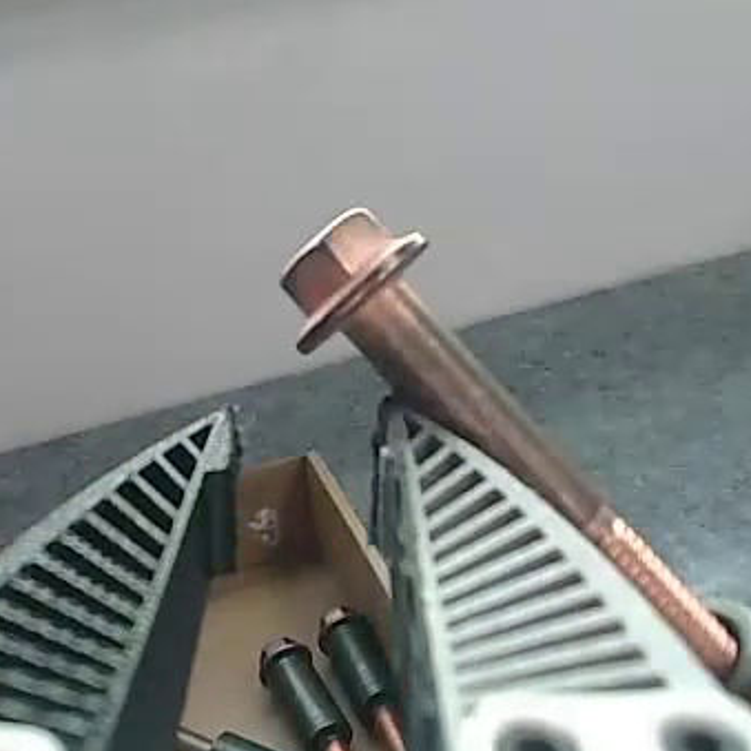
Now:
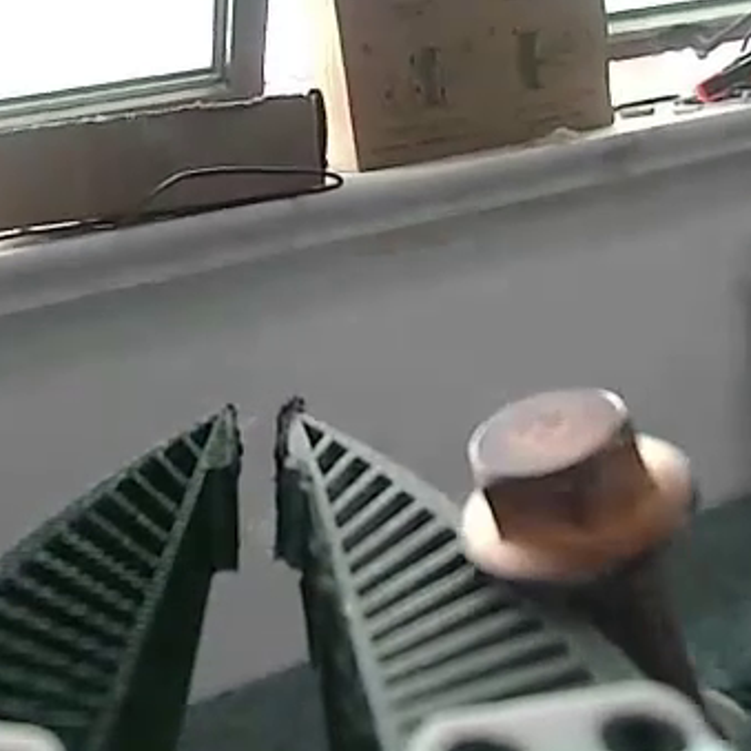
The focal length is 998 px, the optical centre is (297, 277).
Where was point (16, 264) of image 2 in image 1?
out of view
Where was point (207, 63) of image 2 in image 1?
out of view
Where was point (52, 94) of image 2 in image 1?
out of view
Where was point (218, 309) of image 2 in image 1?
out of view
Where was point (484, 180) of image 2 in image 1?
out of view
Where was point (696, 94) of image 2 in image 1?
out of view
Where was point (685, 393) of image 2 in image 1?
out of view
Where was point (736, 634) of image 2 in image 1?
out of view
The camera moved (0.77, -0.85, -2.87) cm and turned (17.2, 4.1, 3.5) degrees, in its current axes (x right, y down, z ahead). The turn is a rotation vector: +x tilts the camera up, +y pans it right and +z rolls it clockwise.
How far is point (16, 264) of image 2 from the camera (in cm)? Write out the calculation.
Same point in image 1: out of view, so can't triangulate
Depth: about 46.5 cm
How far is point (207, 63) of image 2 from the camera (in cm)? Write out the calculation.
Same point in image 1: out of view, so can't triangulate
Depth: about 101.5 cm
